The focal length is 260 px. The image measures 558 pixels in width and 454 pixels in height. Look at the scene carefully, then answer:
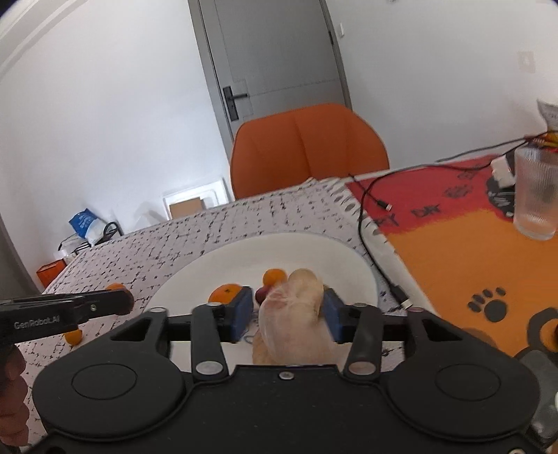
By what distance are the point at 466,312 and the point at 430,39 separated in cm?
89.2

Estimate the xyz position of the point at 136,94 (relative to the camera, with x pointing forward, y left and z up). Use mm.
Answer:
(1364, 1015, 919)

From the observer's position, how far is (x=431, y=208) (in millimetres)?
341

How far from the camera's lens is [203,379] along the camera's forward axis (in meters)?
0.05

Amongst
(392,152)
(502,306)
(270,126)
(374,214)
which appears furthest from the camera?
(392,152)

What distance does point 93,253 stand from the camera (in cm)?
49.7

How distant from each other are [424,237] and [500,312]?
14.3 centimetres

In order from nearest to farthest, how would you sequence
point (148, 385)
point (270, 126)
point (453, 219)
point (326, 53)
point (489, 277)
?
point (148, 385), point (489, 277), point (453, 219), point (270, 126), point (326, 53)

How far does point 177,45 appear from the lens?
1268mm

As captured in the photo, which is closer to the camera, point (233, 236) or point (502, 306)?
point (502, 306)

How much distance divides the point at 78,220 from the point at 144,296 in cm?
181.0

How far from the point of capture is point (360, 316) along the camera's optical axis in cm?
8.7

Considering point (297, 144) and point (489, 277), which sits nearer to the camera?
point (489, 277)

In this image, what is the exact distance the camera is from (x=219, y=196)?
172.6 cm

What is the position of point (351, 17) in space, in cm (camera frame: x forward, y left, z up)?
(104.4, -35.4, 116.7)

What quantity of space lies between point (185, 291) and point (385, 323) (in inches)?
8.45

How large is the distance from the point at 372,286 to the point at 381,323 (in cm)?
10.3

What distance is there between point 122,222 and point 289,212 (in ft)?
6.03

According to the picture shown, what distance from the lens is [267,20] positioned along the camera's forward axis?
49.80 inches

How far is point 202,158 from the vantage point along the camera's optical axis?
64.20 inches

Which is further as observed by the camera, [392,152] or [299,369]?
[392,152]

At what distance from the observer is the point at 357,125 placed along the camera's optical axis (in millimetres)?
734

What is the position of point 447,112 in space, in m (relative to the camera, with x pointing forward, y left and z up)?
(0.693, -0.546, 0.400)
